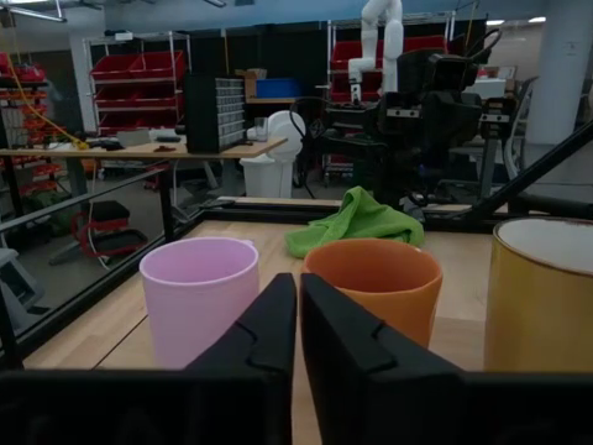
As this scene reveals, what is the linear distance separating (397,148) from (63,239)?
3.14m

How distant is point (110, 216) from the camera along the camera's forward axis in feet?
9.27

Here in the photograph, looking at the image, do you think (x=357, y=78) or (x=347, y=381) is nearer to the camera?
(x=347, y=381)

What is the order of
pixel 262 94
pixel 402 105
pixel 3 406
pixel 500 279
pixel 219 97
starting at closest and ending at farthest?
pixel 3 406
pixel 500 279
pixel 402 105
pixel 219 97
pixel 262 94

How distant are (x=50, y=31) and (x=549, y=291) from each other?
595.0cm

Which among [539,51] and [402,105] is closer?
[402,105]

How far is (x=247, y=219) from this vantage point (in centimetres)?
82.9

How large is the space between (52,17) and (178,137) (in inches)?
136.05

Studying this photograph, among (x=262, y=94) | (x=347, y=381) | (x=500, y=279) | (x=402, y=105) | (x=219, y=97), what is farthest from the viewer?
(x=262, y=94)

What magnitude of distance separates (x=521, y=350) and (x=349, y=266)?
12.0 centimetres

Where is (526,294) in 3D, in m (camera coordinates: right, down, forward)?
(0.138, 0.044, 0.249)

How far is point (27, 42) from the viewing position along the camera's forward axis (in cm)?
466.8

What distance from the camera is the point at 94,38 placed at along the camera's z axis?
4596mm

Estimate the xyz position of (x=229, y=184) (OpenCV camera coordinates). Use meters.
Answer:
(-0.529, -0.292, 3.085)

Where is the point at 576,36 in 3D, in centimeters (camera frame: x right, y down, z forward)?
(296.1, -197.5, 446.3)

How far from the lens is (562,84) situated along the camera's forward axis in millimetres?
4569

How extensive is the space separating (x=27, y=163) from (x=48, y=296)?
133.5cm

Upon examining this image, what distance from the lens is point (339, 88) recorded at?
4.31m

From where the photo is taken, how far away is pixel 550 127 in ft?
15.40

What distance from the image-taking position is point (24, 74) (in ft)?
9.69

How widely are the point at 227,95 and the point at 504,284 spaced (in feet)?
7.30

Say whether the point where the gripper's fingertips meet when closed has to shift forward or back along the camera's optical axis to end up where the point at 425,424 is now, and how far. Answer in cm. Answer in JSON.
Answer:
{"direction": "back", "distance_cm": 6.4}

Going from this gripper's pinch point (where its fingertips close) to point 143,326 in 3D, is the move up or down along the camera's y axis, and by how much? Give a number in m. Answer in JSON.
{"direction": "down", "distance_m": 0.100}

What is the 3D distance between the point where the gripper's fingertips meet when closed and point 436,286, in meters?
0.16

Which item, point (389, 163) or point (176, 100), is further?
point (176, 100)

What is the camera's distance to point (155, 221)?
327.3cm

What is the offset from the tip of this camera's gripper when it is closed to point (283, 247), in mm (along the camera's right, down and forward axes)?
(-26, 23, 573)
